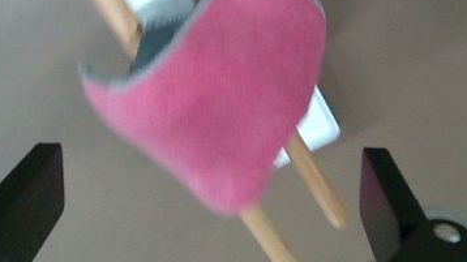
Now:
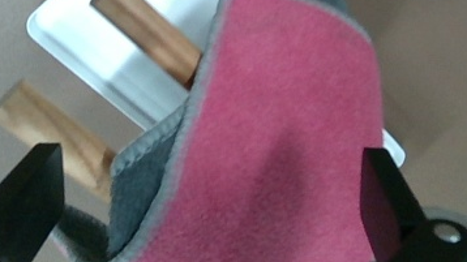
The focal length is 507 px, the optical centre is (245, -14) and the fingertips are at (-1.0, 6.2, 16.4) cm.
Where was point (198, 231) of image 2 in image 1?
[186, 76]
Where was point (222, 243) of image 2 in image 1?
[197, 90]
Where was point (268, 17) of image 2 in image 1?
out of view
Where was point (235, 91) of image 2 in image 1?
[226, 9]
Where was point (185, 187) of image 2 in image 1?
[185, 48]
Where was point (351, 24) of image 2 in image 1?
out of view
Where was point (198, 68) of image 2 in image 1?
out of view
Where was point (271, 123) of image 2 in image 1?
[244, 34]
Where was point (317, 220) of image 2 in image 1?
[257, 100]
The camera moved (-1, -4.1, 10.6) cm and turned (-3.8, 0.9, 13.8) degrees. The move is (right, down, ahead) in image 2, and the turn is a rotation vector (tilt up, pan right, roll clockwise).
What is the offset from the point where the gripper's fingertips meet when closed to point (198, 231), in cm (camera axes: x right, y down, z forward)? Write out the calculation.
Match in image 1: (186, 76)
Lens distortion: small
With the camera's turn undone = (186, 76) rotated by (3.8, -0.9, -13.8) degrees = (198, 54)
Shift in y = 54 − 231 = -177 px
Pixels from centre = 54 − (-14) = 68 px
Depth = (focal length × move down − pixels from centre × move ahead) ÷ shift = (507 × (-4.1) − 68 × 10.6) ÷ (-177) = (-2078.7 − 720.8) ÷ (-177) = -2799.5 ÷ (-177) = 15.8 cm
Right of the camera = (x − centre x) × depth ÷ focal length = (198 − 245) × 15.8 ÷ 507 = -1.5 cm
Down from the camera = (y − centre y) × depth ÷ focal length = (231 − (-14)) × 15.8 ÷ 507 = 7.6 cm
Offset = (right, down, depth) − fingertips = (-1.5, 7.6, 15.8) − (-1.0, 6.2, 16.4) = (-0.5, 1.4, -0.6) cm
Between the fingers? maybe
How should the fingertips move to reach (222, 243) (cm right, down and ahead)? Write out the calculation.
Match in image 1: (197, 90)
Lens distortion: small
With the camera's turn undone = (197, 90) rotated by (3.8, -0.9, -13.8) degrees = (212, 65)
Shift in y = 65 − 243 = -178 px
Pixels from centre = 65 − (-14) = 79 px
Depth = (focal length × move down − pixels from centre × move ahead) ÷ shift = (507 × (-4.1) − 79 × 10.6) ÷ (-178) = (-2078.7 − 837.4) ÷ (-178) = -2916.1 ÷ (-178) = 16.4 cm
Right of the camera = (x − centre x) × depth ÷ focal length = (222 − 245) × 16.4 ÷ 507 = -0.7 cm
Down from the camera = (y − centre y) × depth ÷ focal length = (243 − (-14)) × 16.4 ÷ 507 = 8.3 cm
Offset = (right, down, depth) − fingertips = (-0.7, 8.3, 16.4) − (-1.0, 6.2, 16.4) = (0.3, 2.1, 0.0) cm
Between the fingers? no
